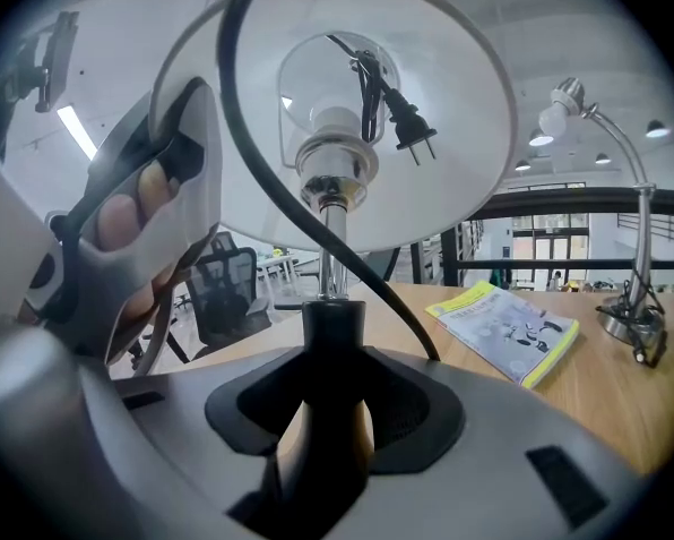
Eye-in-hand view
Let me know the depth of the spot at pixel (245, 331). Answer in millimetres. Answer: By my estimate, the spot at pixel (245, 331) is 1011 mm from the camera.
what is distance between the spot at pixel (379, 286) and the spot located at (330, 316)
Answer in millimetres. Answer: In the real scene, the spot at pixel (379, 286) and the spot located at (330, 316) are separated by 31 mm, point to point.
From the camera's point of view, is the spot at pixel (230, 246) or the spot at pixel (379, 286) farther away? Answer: Ranking the spot at pixel (379, 286) and the spot at pixel (230, 246) by depth, the farther comes out as the spot at pixel (230, 246).
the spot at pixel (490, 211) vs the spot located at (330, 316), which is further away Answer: Of the spot at pixel (490, 211) and the spot located at (330, 316), the one with the larger depth is the spot at pixel (490, 211).
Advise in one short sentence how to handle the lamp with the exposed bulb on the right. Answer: Hold it by its metal stem or base and avoid knocking the bulb.
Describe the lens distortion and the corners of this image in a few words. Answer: Fisheye distortion with dark corners
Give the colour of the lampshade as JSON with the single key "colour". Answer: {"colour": "white"}
